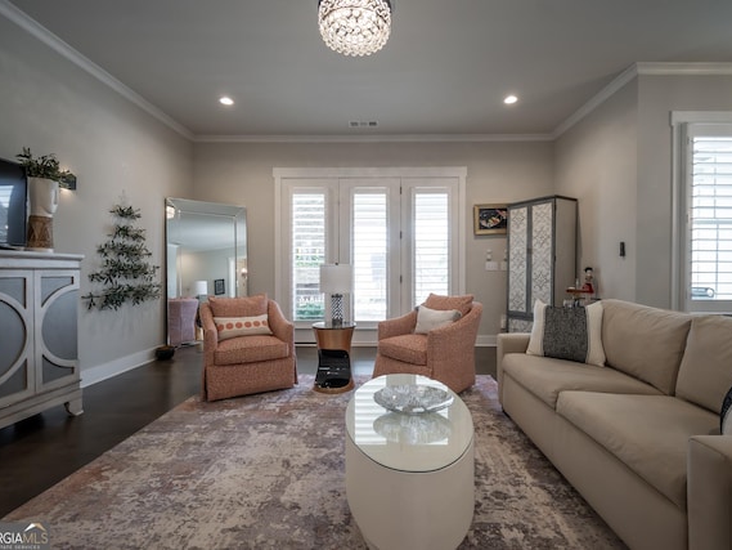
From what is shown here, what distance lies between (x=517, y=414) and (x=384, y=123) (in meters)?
3.66

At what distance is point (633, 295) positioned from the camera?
3095 mm

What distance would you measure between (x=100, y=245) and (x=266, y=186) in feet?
6.94

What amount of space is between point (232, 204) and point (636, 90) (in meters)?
4.87

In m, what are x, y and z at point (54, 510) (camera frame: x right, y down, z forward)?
(-1.40, 1.06, 1.57)

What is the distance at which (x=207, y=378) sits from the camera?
280 centimetres

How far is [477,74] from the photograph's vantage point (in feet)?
10.5

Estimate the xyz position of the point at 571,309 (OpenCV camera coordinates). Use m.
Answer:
(1.47, 0.25, 2.34)

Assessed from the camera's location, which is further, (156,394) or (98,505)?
(156,394)

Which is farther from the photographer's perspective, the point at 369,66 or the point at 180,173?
the point at 180,173

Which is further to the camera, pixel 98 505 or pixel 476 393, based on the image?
pixel 476 393

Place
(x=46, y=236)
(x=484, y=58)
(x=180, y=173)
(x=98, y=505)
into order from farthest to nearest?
(x=180, y=173)
(x=484, y=58)
(x=46, y=236)
(x=98, y=505)

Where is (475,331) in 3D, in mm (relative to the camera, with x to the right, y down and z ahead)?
(977, 501, 2944)

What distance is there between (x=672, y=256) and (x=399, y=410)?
10.4ft

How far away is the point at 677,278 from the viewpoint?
3.03 m

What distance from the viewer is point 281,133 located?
471 cm

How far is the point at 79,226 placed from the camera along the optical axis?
3.18 metres

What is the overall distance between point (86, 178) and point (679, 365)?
4725 millimetres

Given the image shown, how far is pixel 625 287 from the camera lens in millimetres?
3221

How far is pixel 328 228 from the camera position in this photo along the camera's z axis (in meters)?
4.81

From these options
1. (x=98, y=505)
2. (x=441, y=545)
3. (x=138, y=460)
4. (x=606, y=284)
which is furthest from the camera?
(x=606, y=284)

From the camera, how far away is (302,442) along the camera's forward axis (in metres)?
2.14

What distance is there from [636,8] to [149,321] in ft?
17.7
